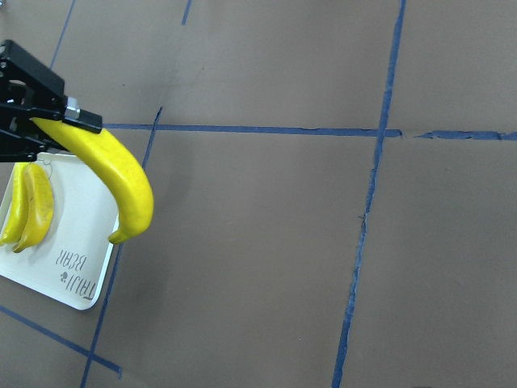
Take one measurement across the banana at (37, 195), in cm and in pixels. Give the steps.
Actual span ≈ 16.5 cm
Edges: (31, 245), (41, 168)
Apparent span = √((41 − 31)² + (245 − 168)²) = 78 px
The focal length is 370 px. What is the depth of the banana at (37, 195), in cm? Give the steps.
Distance = focal length × actual span ÷ apparent span = 370 × 16.5 ÷ 78 = 78.3 cm
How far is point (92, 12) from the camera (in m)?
0.869
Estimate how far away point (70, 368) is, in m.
0.627
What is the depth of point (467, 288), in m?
0.388
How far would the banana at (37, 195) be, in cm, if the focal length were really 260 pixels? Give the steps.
Distance = focal length × actual span ÷ apparent span = 260 × 16.5 ÷ 78 = 55.0 cm
